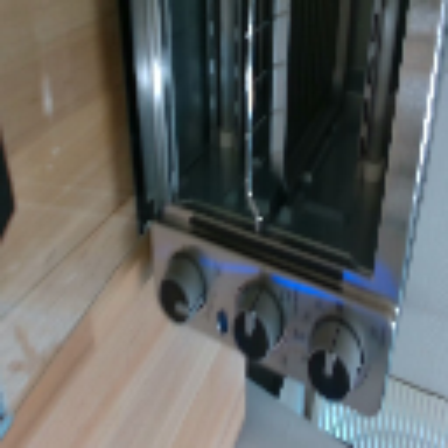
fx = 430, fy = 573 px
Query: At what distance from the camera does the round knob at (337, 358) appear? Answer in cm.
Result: about 28.8 centimeters
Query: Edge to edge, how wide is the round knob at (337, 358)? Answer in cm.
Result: about 3.4 centimeters
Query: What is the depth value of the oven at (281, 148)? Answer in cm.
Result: about 34.5 centimeters
